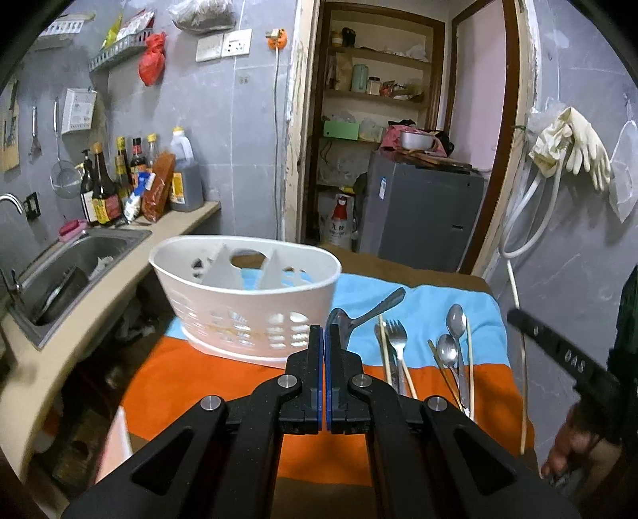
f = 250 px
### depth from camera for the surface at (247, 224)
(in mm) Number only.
745

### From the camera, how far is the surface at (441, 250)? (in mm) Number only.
1147

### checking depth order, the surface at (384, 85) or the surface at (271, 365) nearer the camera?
surface at (271, 365)

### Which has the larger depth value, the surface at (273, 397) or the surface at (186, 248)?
surface at (186, 248)

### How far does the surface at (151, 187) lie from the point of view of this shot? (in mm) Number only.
543

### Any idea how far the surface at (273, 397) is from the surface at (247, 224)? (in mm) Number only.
732

